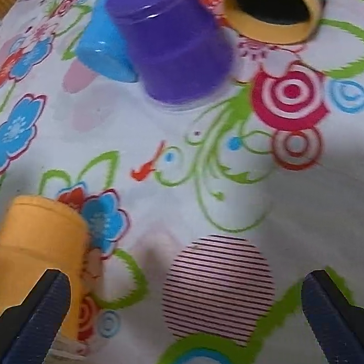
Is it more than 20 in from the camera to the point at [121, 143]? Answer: no
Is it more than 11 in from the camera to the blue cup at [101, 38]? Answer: no
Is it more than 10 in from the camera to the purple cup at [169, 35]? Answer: no
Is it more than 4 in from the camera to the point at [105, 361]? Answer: yes
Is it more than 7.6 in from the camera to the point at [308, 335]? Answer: no
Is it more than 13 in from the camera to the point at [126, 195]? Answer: no
